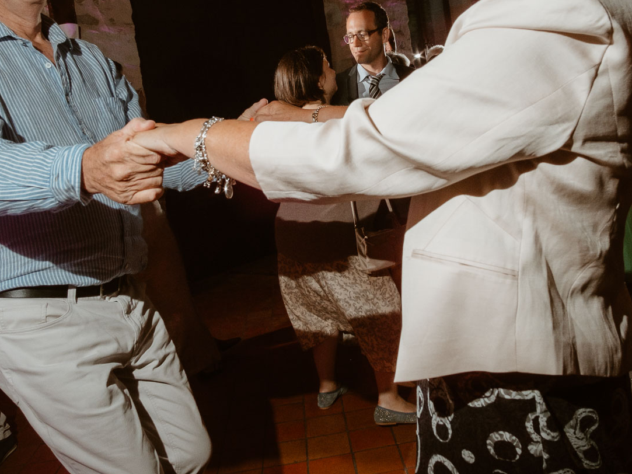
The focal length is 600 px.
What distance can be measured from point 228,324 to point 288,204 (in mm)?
2123

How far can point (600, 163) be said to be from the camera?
934 millimetres

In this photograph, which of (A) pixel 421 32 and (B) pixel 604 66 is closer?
(B) pixel 604 66

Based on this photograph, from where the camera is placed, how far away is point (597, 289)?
1049 mm

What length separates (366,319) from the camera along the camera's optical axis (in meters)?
2.81

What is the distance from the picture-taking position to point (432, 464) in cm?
116

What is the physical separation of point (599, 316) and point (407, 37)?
292 inches

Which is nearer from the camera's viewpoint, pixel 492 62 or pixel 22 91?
pixel 492 62

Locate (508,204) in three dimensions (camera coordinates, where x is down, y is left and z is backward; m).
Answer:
(-0.05, -0.31, -0.95)

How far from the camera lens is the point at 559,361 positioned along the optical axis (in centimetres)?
97

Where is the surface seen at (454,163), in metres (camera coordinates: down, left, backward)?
(-0.11, -0.20, -0.85)

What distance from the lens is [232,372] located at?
3879 millimetres

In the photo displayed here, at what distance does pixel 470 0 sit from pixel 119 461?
9392 mm

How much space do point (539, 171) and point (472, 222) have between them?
5.1 inches

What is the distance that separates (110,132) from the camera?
1831 mm

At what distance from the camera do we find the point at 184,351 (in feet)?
11.9

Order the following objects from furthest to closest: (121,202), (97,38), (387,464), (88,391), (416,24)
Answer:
(416,24), (97,38), (387,464), (88,391), (121,202)

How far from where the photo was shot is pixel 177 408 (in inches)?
67.8

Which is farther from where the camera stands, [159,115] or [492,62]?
[159,115]

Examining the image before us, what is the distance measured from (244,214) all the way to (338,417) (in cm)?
360

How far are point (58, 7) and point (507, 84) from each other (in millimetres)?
4581

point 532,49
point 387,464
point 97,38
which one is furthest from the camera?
point 97,38

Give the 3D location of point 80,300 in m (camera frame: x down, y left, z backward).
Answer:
(0.16, 0.59, -1.54)
